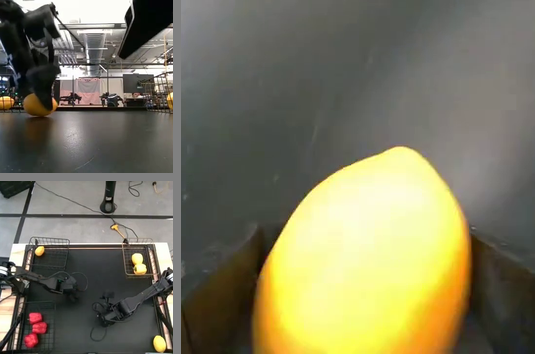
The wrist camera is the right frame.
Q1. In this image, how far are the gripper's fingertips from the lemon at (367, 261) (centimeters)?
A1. 2.4 cm.

